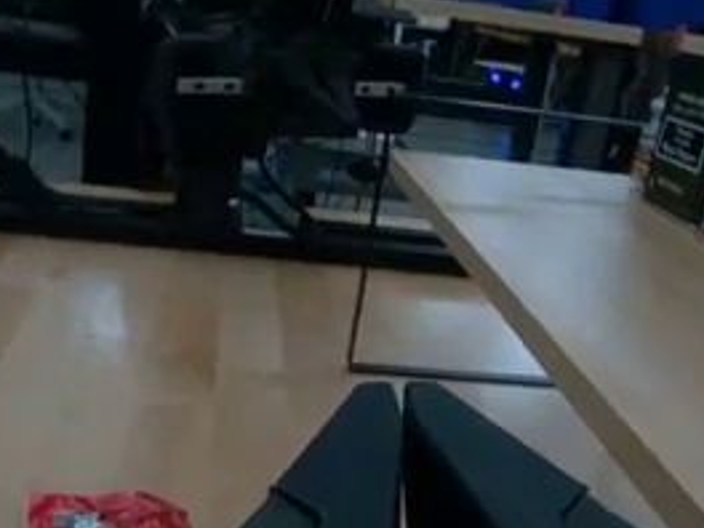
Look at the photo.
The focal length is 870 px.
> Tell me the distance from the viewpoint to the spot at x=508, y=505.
0.073 metres
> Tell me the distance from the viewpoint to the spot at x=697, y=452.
0.210 metres
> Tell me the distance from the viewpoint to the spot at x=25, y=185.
0.726 metres
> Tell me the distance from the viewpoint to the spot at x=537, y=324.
0.279 metres
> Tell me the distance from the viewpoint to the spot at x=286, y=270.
0.745 metres
